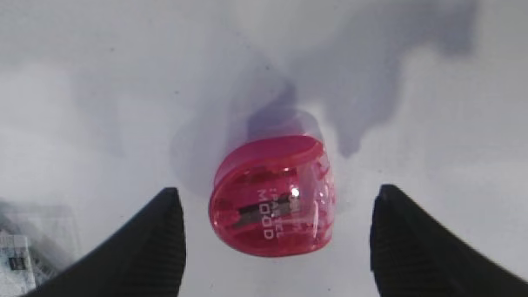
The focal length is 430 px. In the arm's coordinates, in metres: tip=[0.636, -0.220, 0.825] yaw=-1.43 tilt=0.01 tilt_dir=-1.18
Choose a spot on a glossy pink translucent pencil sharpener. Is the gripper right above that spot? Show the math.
Glossy pink translucent pencil sharpener: at (271, 199)
Where the gripper would land: (274, 175)
Gap right in the picture ≈ 0.000 m
Gap up in the picture ≈ -0.008 m
Picture right, in the arm's axes = (cos(yaw), sin(yaw)) = (cos(-1.43), sin(-1.43)) = (0.140, -0.990)
Picture up, in the arm's axes = (-sin(yaw), cos(yaw)) = (0.990, 0.140)
Move = gap right * picture right + gap up * picture up = 0.000 * (0.140, -0.990) + (-0.008) * (0.990, 0.140) = (-0.008, -0.001) m
Goal = tip + move = (0.636, -0.220) + (-0.008, -0.001) = (0.628, -0.221) m
Length of the move = sqrt((-0.008)^2 + (-0.001)^2) = 0.008 m
Lined up (within 0.02 m)? 0.008 < 0.02, so yes
